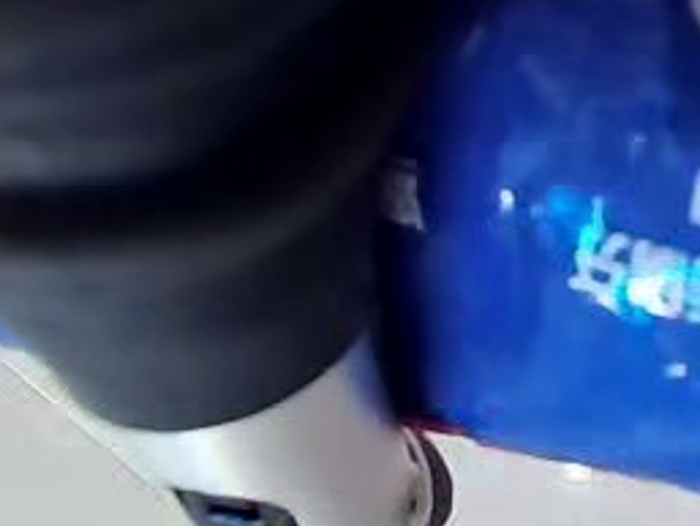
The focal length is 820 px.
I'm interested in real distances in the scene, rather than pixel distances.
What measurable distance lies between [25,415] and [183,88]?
1.841 ft

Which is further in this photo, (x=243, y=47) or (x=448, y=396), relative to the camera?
(x=448, y=396)

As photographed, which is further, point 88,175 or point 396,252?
point 396,252

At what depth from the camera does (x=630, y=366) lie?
0.235 feet

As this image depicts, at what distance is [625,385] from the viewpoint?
0.238 ft

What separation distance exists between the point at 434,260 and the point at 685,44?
2.9cm

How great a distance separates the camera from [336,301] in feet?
0.236

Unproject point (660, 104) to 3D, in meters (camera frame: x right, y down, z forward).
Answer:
(0.025, -0.013, 0.065)

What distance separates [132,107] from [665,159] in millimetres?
40

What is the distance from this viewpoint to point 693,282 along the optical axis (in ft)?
0.216

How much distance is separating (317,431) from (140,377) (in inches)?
0.68

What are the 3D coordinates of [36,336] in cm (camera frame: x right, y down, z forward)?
(-2.4, 0.6, 7.0)

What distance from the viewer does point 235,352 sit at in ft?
0.230

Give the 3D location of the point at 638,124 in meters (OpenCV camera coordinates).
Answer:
(0.024, -0.012, 0.066)

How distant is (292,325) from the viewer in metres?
0.071

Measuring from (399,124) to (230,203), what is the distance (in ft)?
0.069

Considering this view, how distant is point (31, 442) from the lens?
58.3cm

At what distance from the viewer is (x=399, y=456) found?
0.294 feet

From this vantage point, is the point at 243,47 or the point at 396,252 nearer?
the point at 243,47

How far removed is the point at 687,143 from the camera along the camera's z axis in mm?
64
